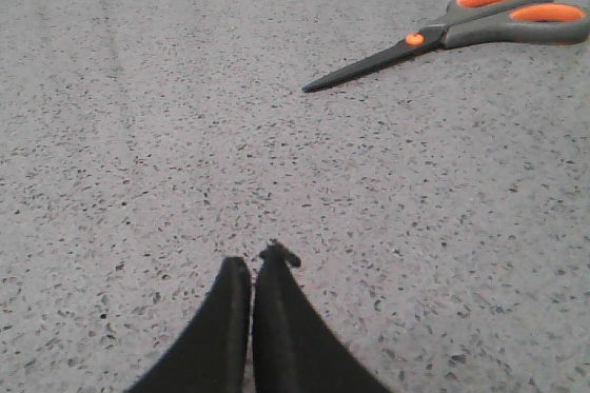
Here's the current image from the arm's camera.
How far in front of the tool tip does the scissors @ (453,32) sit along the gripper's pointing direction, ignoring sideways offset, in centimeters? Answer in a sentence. In the pointing direction, the distance still to close between the jaws and the scissors @ (453,32) is 21.1 cm.
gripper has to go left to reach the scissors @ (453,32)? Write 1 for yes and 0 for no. 0
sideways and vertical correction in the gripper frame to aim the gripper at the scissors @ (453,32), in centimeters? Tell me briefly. Move 12.1 cm right and 2.7 cm up.
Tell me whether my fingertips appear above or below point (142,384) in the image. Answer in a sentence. The fingertips appear above point (142,384) in the image.
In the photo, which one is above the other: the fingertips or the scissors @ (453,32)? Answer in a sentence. In the photo, the scissors @ (453,32) is above the fingertips.
